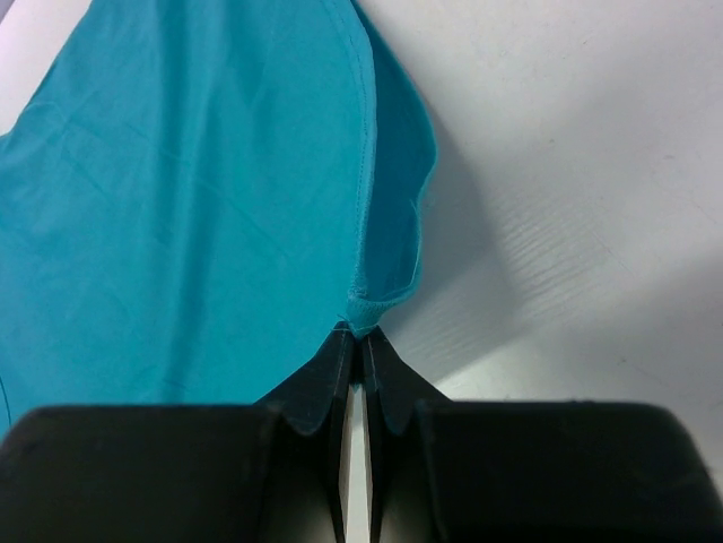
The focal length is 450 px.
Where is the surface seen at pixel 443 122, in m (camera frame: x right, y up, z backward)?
(0.045, 0.079, -0.238)

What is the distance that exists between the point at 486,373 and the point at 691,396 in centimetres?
8.5

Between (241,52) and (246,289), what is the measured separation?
162mm

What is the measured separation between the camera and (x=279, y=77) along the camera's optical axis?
0.287 metres

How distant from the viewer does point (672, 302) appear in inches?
7.44

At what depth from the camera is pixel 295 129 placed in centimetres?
27.9

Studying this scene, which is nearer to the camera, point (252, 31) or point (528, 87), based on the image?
point (528, 87)

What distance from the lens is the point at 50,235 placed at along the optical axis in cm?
40.3

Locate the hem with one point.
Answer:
[364, 303]

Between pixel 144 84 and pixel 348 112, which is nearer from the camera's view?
pixel 348 112

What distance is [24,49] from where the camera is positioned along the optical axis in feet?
1.434

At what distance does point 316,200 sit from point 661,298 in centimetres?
18.4

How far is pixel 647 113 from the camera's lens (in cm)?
19.5

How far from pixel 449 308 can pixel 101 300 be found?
0.294 metres

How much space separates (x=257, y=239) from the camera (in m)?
0.292

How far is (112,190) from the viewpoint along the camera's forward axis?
0.364m

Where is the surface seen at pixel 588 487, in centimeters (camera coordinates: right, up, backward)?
(1.5, -1.4, -2.9)

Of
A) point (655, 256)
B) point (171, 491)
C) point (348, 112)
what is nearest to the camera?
point (171, 491)
